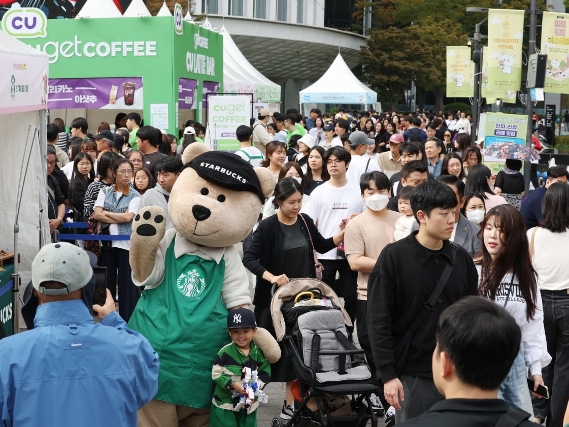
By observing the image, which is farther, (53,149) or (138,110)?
(138,110)

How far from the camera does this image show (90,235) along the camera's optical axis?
7.18m

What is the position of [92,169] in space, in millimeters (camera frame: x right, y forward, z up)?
(-2383, 8883, 549)

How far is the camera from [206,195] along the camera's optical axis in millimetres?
4333

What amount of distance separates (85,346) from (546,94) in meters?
65.7

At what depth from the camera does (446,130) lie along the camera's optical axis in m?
19.7

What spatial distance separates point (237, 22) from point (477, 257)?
133 feet

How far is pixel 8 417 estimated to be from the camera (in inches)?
107

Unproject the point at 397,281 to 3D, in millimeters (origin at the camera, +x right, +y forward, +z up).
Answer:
(594, 3737, -354)

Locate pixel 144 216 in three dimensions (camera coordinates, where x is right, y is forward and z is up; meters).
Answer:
(-0.81, 4.14, -0.01)

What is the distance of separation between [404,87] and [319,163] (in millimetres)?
46338

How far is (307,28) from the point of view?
4655 cm

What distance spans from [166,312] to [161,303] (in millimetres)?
85

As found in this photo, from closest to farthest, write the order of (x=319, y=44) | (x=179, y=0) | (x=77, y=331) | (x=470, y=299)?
(x=470, y=299) < (x=77, y=331) < (x=179, y=0) < (x=319, y=44)

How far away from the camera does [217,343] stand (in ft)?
13.7

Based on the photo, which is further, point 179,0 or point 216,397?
point 179,0

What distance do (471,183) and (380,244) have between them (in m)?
2.14

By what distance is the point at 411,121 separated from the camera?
19779 mm

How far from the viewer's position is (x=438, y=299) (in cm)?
372

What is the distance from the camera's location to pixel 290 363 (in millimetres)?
5312

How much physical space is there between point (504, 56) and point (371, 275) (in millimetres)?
11791

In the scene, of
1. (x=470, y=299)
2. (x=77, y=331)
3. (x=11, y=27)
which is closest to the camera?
(x=470, y=299)

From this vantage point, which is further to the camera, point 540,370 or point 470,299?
point 540,370
